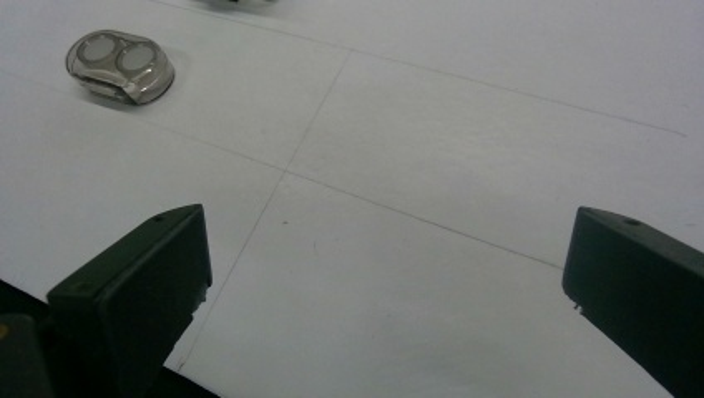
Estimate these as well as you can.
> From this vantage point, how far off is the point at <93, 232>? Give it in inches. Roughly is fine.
8 in.
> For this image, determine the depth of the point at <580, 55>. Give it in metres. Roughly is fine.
0.22 m.
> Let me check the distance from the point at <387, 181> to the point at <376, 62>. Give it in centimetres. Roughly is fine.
8 cm.
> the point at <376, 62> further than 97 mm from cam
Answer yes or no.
Yes.
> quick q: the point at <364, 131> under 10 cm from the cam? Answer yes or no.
No.
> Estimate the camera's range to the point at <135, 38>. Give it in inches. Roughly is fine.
9 in.
